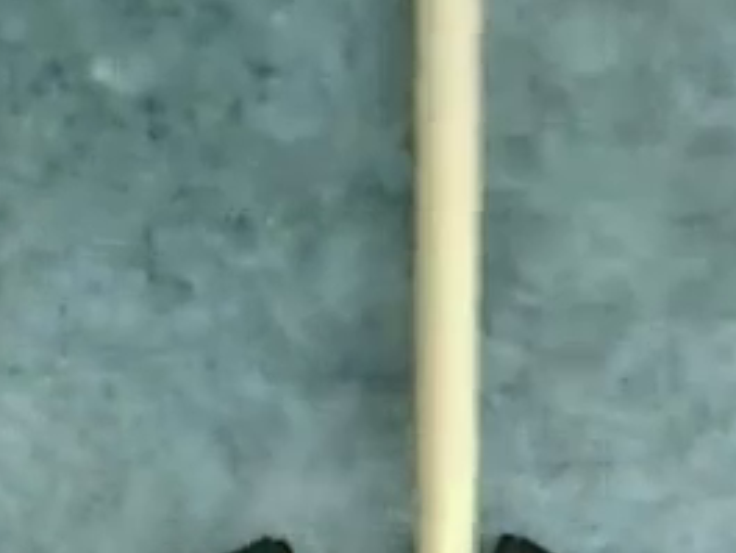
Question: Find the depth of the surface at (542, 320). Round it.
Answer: 5 in.

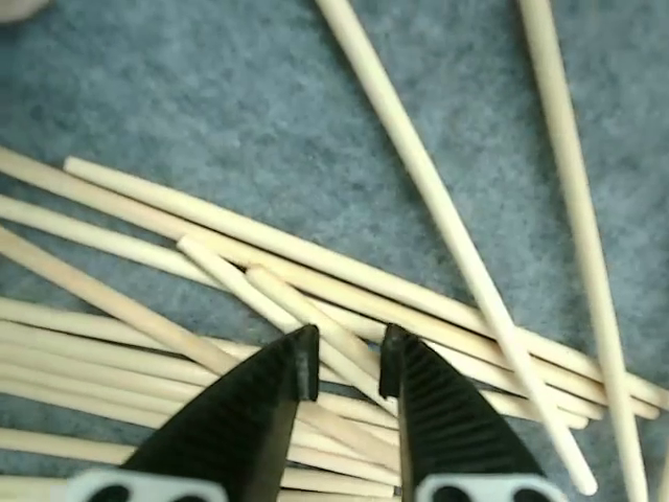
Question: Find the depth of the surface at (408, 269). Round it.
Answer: 5 in.

